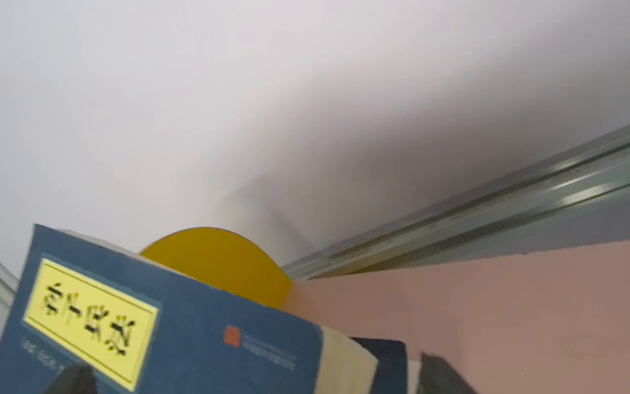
Camera distance of the surface at <457, 215> (inches)? Round it. Answer in a sentence.
The surface at <457, 215> has a depth from the camera of 15 inches.
Is the surface at <179, 284> less than 20 inches away from where the picture was taken?
Yep.
Depth reading at the surface at <25, 160> (inches)? Round it. Answer in a sentence.
The distance from the camera to the surface at <25, 160> is 20 inches.
Distance of the surface at <65, 157> from the lens (inches)? Round it. Answer in a sentence.
Along the camera's viewing axis, the surface at <65, 157> is 19 inches out.
Using depth, how far is the surface at <179, 284> from the surface at <523, 16> (inches)? Round it. Answer in a sentence.
The surface at <179, 284> and the surface at <523, 16> sit about 10 inches from each other.
What's the camera depth reading for the surface at <351, 296> (inches)? Round it. Answer in a sentence.
From the viewpoint of this photo, the surface at <351, 296> is 15 inches away.
